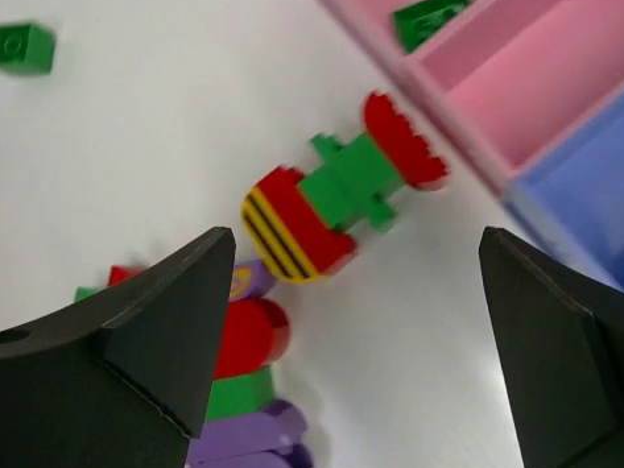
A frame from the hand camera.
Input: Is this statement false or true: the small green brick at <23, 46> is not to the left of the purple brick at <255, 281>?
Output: False
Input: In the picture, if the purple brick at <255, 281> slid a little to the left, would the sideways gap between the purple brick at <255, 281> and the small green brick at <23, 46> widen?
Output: No
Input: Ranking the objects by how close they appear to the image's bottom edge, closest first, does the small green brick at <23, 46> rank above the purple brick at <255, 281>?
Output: No
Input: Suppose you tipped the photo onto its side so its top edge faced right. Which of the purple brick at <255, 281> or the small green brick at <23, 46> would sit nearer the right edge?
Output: The small green brick
